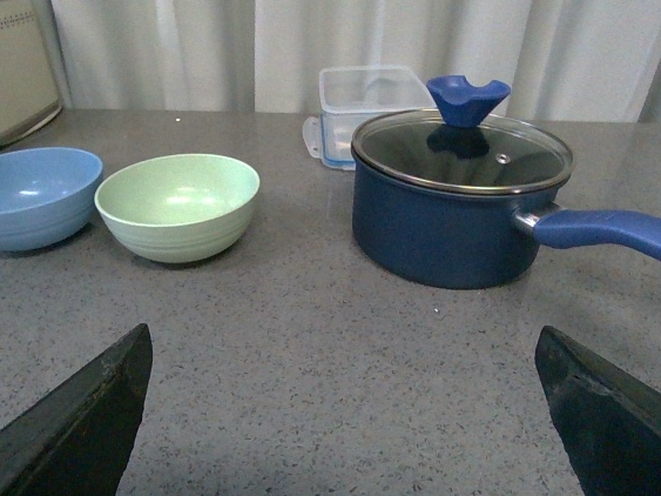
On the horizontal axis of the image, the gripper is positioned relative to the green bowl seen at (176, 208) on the right.
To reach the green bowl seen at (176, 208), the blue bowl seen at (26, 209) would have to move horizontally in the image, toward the right.
